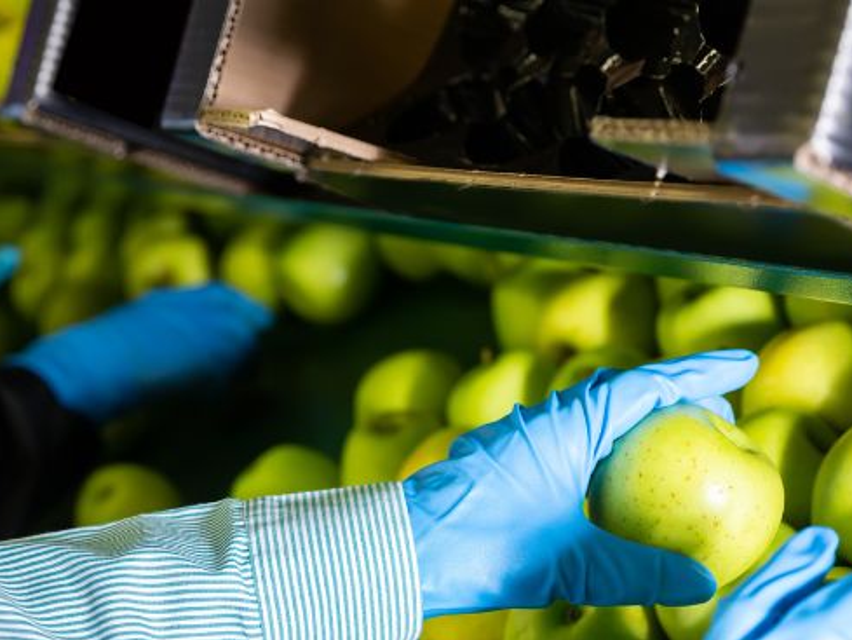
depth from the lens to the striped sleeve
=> 831 millimeters.
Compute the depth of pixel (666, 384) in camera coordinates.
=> 882 millimeters.
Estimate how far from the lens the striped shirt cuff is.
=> 850 millimeters.
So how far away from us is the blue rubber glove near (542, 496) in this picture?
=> 875 millimeters.
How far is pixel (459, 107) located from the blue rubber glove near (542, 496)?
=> 193 millimeters.
